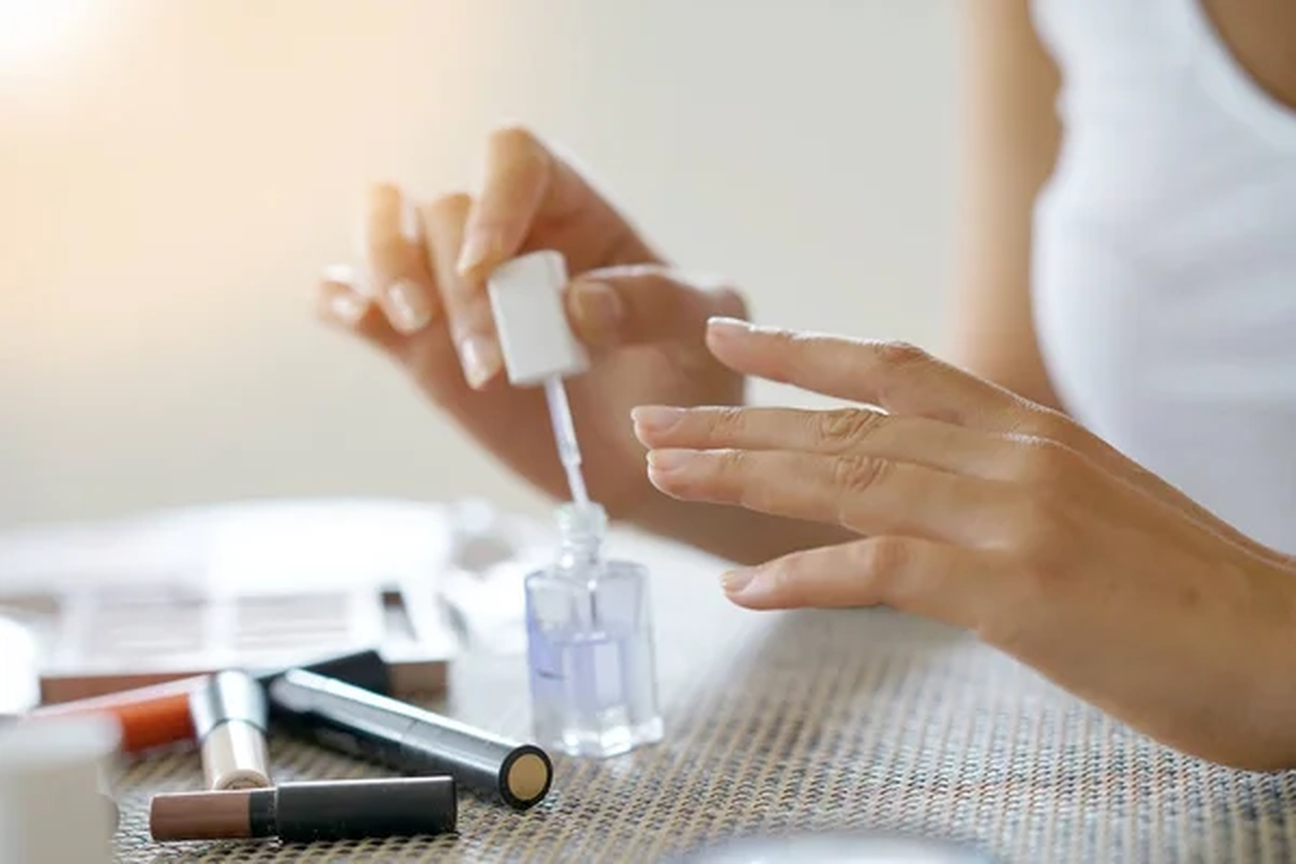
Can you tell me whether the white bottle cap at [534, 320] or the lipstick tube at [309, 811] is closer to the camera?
The lipstick tube is closest.
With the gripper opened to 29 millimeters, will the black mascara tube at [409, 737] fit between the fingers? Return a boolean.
true
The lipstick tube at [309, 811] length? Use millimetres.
That's around 70 millimeters.
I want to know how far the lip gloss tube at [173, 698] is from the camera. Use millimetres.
The camera is 670 millimeters from the lip gloss tube at [173, 698].
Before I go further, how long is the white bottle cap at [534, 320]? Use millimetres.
Estimated 35 millimeters.
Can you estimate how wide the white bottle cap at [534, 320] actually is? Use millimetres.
I'd put it at 20 millimeters.
